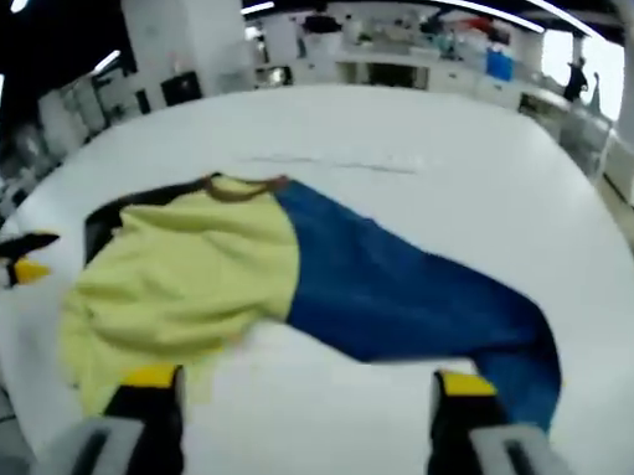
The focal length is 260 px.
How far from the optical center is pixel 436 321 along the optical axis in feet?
0.591

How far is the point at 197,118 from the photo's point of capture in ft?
2.461

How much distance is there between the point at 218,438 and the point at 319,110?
2.182 feet

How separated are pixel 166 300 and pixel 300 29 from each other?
2592 millimetres

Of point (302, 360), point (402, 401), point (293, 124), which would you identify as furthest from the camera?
point (293, 124)

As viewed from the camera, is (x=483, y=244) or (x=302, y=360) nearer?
(x=302, y=360)

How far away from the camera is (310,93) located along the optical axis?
77.7cm

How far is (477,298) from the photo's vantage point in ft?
0.611

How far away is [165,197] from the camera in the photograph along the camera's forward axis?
0.343 meters

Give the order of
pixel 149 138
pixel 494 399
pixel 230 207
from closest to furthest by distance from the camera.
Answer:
pixel 494 399 < pixel 230 207 < pixel 149 138

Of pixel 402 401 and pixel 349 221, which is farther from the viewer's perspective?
pixel 349 221

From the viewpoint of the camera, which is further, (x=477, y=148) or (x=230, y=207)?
(x=477, y=148)

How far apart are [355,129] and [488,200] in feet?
0.970

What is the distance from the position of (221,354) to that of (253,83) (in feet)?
10.824

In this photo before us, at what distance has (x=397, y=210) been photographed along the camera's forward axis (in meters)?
0.295

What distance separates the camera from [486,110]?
61.5 cm

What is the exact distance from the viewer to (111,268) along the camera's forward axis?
0.849ft

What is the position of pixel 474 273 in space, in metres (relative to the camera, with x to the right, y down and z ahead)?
(0.144, 0.031, 0.205)

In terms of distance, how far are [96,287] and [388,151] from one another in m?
0.461

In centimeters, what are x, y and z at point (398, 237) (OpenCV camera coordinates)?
(8.5, 0.0, 26.0)

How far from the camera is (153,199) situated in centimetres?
33.7

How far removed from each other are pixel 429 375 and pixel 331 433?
81 millimetres

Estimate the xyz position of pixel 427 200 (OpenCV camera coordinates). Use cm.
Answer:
(13.9, -4.8, 30.5)
